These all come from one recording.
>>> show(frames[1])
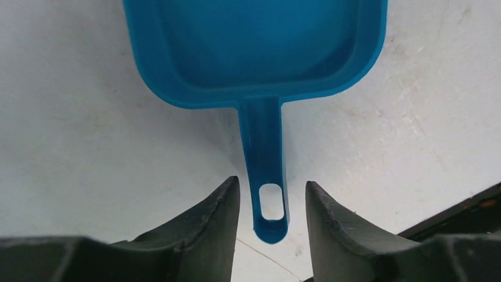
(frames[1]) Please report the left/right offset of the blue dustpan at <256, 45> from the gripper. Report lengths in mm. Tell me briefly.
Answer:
Close to 7 mm left.
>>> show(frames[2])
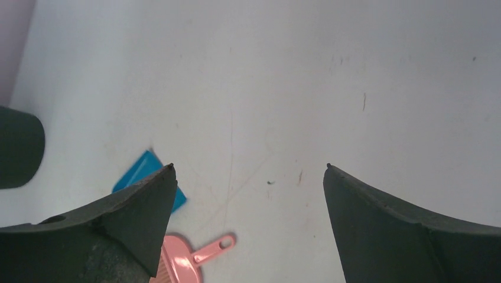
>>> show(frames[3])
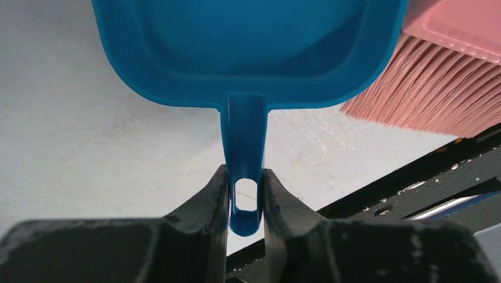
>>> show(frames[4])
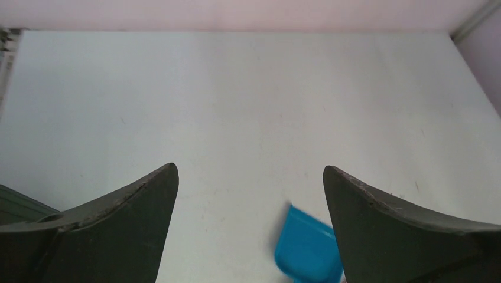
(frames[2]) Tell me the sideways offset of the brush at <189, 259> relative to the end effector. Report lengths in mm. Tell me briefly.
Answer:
Probably 102 mm left.
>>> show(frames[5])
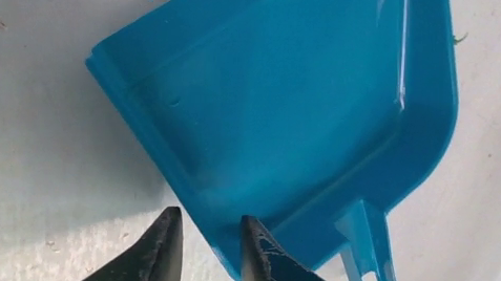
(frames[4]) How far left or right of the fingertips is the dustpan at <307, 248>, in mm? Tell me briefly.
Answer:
Maybe 98 mm right.
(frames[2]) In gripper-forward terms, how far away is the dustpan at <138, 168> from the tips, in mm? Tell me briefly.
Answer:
179 mm from the fingertips.
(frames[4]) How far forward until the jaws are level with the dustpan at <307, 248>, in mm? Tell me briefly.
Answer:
Estimated 56 mm.
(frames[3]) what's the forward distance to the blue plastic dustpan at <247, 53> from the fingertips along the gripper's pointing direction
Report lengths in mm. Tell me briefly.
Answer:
About 36 mm.
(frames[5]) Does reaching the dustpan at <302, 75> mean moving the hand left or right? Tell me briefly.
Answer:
Right, no doubt.
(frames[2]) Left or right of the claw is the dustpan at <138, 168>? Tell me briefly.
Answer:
That's left.
